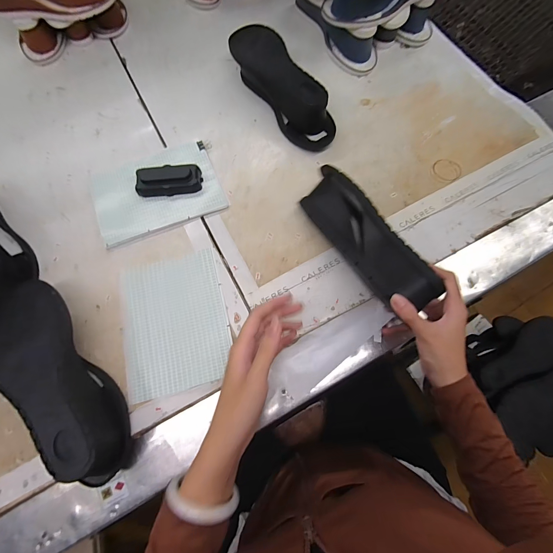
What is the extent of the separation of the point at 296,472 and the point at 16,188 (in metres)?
0.663

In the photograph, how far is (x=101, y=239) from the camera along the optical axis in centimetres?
48.7

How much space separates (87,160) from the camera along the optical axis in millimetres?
544

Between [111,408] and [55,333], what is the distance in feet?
0.393

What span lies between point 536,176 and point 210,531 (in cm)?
71.1

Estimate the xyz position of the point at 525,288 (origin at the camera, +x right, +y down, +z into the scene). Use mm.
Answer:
(1000, 47, 1187)

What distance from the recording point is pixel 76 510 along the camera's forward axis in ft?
1.281

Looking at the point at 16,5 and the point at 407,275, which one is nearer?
the point at 407,275

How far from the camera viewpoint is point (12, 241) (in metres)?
0.473

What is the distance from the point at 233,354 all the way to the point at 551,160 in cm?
65.2

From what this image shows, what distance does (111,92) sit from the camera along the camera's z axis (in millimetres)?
589

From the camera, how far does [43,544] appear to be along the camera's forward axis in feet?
1.230

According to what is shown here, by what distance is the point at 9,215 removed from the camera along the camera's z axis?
50.8 centimetres

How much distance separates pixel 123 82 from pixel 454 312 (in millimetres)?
724

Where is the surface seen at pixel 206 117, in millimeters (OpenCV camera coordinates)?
(-137, -309, 575)

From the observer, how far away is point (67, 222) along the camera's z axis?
50.0 centimetres

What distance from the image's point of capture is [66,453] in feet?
1.056

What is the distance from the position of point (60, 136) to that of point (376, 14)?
24.96 inches

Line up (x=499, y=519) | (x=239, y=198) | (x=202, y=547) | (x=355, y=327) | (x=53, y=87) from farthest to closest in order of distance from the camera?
(x=53, y=87) → (x=239, y=198) → (x=355, y=327) → (x=499, y=519) → (x=202, y=547)

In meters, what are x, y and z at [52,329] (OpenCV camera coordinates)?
(-0.278, 0.066, 0.367)

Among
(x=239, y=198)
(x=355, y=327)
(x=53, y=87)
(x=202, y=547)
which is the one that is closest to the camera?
(x=202, y=547)

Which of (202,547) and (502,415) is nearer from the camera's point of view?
(202,547)

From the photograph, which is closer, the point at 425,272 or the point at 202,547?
the point at 202,547
